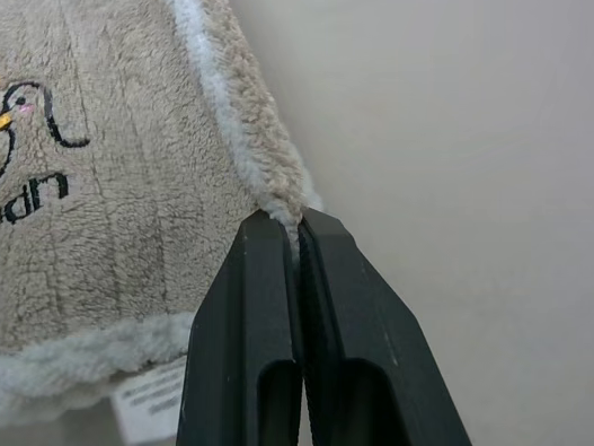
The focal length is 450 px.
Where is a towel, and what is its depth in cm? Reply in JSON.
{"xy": [133, 134], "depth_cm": 11.7}
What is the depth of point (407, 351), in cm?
6.1
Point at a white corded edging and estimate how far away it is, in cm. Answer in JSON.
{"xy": [60, 375], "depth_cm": 9.1}
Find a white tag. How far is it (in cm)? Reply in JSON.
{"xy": [156, 407], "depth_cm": 9.5}
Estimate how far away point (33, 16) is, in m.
0.14
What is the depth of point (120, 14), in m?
0.13
